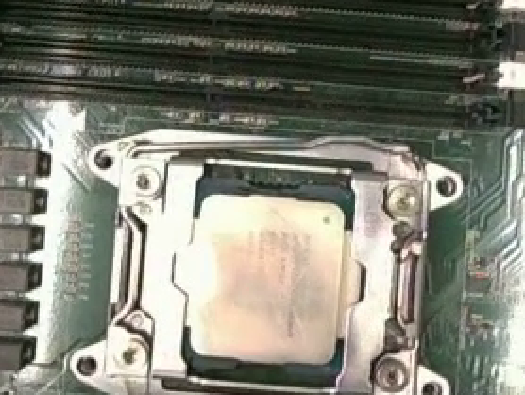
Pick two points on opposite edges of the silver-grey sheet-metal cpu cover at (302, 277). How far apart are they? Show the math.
Physical size ≈ 8.3 cm
Endpoints: (113, 264), (424, 286)
Size in the image = √((424 - 113)² + (286 - 264)²) = 312 px
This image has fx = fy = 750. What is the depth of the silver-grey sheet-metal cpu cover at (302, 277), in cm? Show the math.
Depth = focal length · physical size / size in the image = 750 · 8.3 / 312 = 20.0 cm
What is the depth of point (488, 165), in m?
0.207
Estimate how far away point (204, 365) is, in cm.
20.0
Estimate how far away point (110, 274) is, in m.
0.204
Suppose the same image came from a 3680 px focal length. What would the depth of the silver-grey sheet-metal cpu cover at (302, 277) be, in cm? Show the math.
Depth = focal length · physical size / size in the image = 3680 · 8.3 / 312 = 97.9 cm
